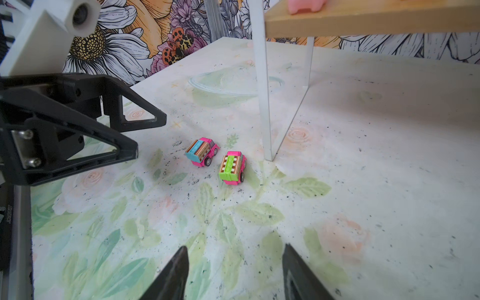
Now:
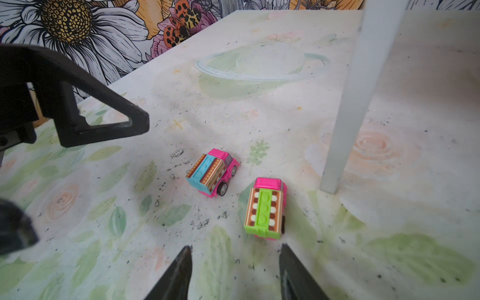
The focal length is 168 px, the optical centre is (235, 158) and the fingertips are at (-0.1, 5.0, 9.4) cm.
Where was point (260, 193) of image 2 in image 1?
[228, 157]
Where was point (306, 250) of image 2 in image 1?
[253, 189]
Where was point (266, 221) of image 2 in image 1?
[230, 169]
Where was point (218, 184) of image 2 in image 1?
[205, 157]
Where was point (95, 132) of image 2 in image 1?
[133, 124]
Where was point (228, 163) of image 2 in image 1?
[212, 146]
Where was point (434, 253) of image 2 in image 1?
[315, 185]
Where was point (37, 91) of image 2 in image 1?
[103, 100]
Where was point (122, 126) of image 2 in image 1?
[150, 121]
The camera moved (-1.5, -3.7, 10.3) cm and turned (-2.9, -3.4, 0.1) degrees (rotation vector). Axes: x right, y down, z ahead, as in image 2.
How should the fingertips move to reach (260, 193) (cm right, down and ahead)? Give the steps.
Match in image 1: (228, 157)
Lens distortion: small, but non-square pixels can throw off triangulation
Depth by eye ~ 12.5 cm
Right of the camera = (x - centre x) * depth / focal length = (260 - 235) * 12.5 / 168 = 1.9 cm
Down from the camera = (y - centre y) * depth / focal length = (193 - 158) * 12.5 / 168 = 2.6 cm
From the fingertips = (right, down, depth) - fingertips = (1.9, 2.6, 12.5) - (-0.1, 5.0, 9.4) = (2.0, -2.4, 3.1) cm
Would closing now pinch that exact spot? no
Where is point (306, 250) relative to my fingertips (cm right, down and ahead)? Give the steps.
Match in image 1: (253, 189)
Lens distortion: small
Corrected for the turn = (253, 189) rotated by (2.9, 3.4, -0.1) degrees = (263, 180)
Disparity in y = 180 - 250 = -70 px
Pixels from centre = 180 - 158 = 22 px
Depth = (focal length * move down - pixels from centre * move ahead) / disparity = (168 * (-3.7) - 22 * 10.3) / (-70) = (-621.6 - 226.6) / (-70) = -848.2 / (-70) = 12.1 cm
Right of the camera ~ 5.1 cm
Down from the camera ~ 6.2 cm
From the fingertips = (right, down, depth) - fingertips = (5.1, 6.2, 12.1) - (-0.1, 5.0, 9.4) = (5.2, 1.2, 2.7) cm
Would closing now pinch that exact spot? no
